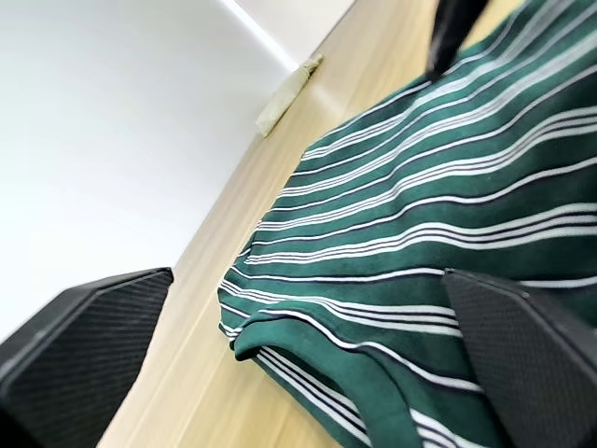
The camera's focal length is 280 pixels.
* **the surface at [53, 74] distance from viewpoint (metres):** 0.53
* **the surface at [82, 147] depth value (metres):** 0.56
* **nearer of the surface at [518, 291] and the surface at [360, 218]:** surface at [518, 291]
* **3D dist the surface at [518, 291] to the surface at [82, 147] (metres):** 0.72
